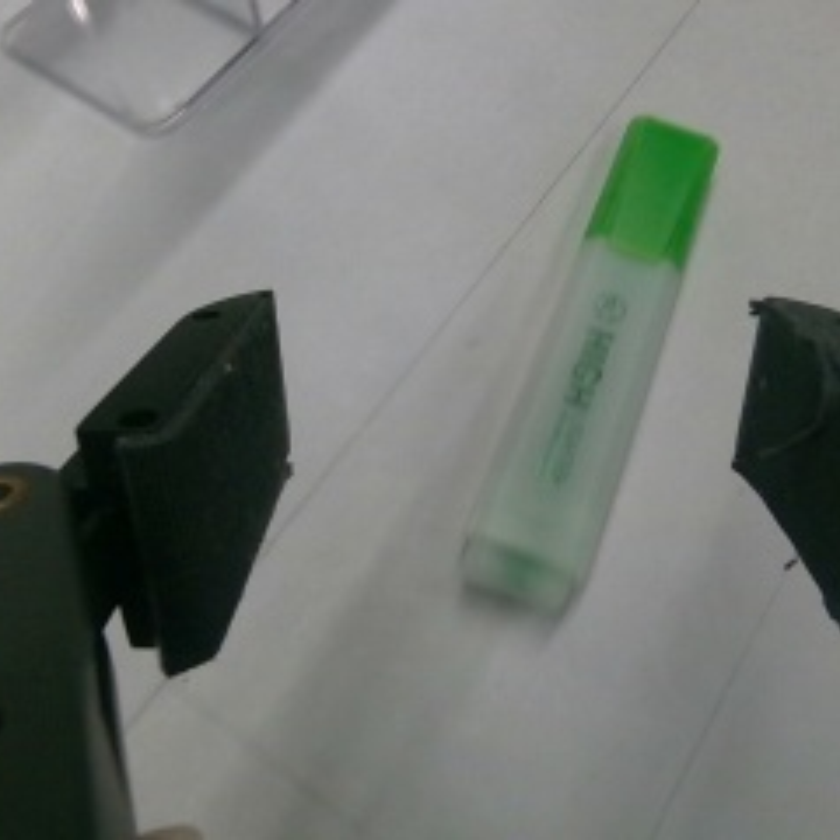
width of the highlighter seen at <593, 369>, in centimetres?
2.6 cm
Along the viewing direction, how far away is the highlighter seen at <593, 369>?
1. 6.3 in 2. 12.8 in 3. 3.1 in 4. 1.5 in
1.
